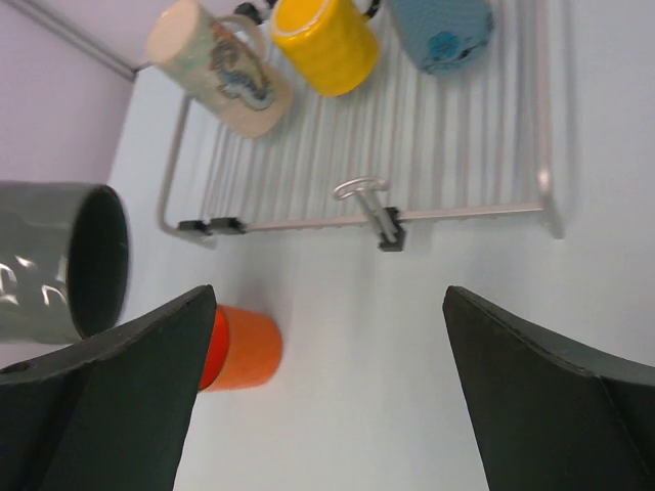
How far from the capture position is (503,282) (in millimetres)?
337

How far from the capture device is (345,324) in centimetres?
40.7

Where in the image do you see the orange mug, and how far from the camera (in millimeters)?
(241, 349), 386 millimeters

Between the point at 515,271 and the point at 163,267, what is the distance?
48.5cm

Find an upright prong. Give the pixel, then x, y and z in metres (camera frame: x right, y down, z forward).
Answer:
[375,211], at (0.034, -0.029, 0.315)

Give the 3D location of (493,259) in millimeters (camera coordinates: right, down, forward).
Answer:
(140, 10, 346)

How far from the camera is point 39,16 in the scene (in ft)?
2.36

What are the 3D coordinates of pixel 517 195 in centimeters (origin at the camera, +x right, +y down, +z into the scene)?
(16.2, -4.6, 34.9)

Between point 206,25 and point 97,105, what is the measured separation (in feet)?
1.88

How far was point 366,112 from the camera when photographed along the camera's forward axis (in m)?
0.46

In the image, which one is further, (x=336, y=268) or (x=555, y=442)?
(x=336, y=268)

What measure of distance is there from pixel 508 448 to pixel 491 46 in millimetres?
410

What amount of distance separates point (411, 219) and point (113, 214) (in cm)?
21.5

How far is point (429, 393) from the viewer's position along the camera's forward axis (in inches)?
13.62

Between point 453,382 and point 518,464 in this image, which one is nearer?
point 518,464

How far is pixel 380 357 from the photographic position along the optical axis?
0.38 meters

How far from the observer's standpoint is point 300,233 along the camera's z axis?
0.47 metres

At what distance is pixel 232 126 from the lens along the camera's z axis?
1.559 feet
